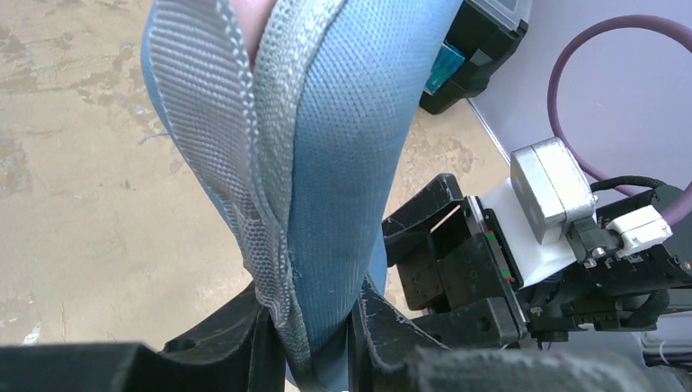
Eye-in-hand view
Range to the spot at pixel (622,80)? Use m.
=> approximately 0.628m
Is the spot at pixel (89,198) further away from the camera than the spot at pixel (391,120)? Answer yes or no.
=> yes
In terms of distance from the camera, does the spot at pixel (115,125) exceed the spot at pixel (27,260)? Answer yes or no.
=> yes
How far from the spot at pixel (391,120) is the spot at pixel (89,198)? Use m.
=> approximately 0.497m
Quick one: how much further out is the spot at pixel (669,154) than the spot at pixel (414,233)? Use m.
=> approximately 0.368m
